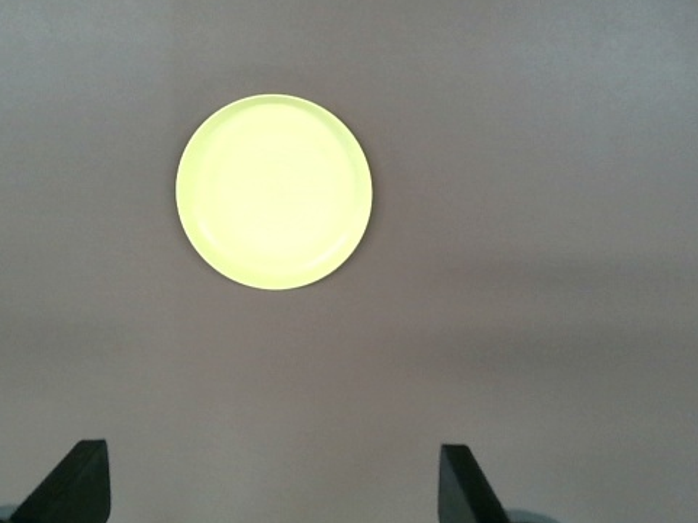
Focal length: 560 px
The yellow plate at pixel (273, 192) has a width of 18.7 centimeters.
